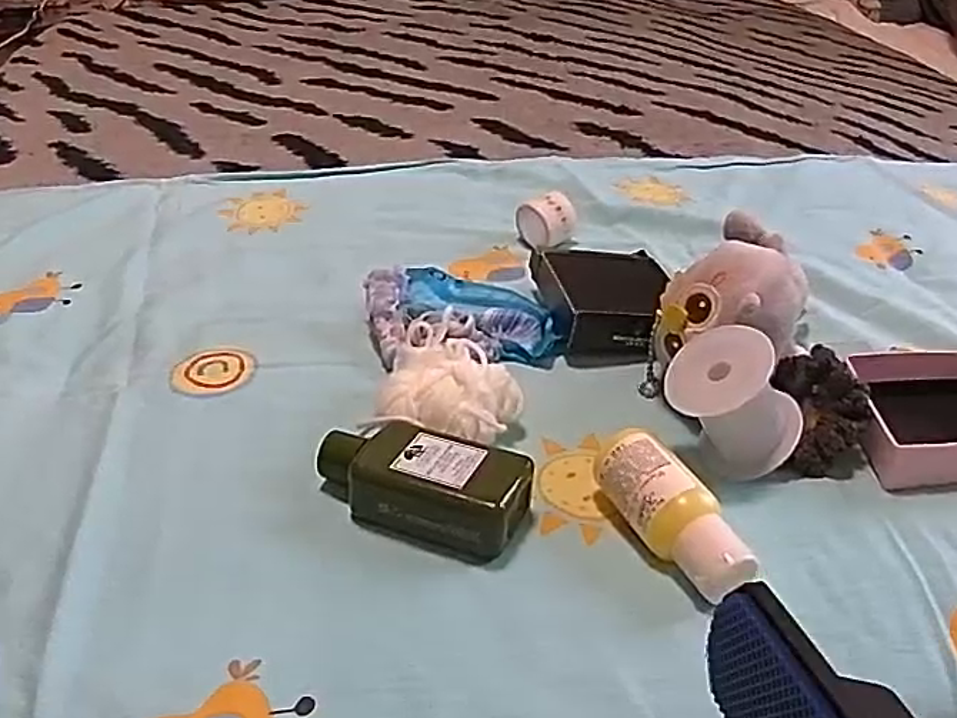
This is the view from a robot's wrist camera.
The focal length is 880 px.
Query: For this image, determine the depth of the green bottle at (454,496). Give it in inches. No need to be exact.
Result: 12 inches.
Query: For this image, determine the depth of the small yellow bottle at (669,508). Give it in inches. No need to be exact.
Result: 12 inches.
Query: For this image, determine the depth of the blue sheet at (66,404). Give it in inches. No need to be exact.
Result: 16 inches.
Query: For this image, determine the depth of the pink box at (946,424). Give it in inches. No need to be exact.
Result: 13 inches.
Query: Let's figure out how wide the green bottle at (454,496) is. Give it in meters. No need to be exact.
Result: 0.04 meters.
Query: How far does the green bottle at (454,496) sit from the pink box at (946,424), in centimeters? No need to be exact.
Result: 23 centimeters.
